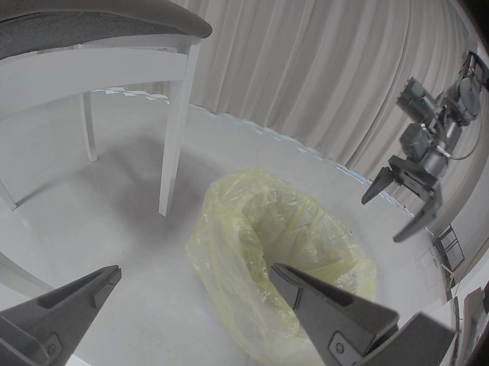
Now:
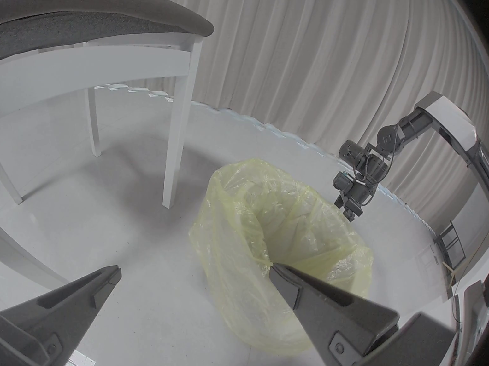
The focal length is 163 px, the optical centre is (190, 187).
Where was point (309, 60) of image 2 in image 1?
[308, 64]
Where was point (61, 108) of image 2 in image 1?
[58, 110]
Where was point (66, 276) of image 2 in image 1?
[60, 285]
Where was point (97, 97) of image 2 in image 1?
[93, 100]
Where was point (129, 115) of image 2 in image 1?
[126, 118]
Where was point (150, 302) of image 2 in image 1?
[145, 314]
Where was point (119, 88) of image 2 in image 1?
[116, 92]
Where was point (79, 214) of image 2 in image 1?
[73, 221]
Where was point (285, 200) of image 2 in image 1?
[285, 210]
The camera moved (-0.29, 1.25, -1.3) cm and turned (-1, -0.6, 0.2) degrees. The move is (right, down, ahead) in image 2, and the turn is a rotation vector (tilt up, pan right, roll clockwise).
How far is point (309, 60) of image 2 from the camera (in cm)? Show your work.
In image 1: (308, 64)
Lens distortion: too large to triangulate
Estimated depth ≈ 76.4 cm
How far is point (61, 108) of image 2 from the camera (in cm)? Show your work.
In image 1: (58, 110)
Lens distortion: too large to triangulate
Estimated depth ≈ 87.9 cm
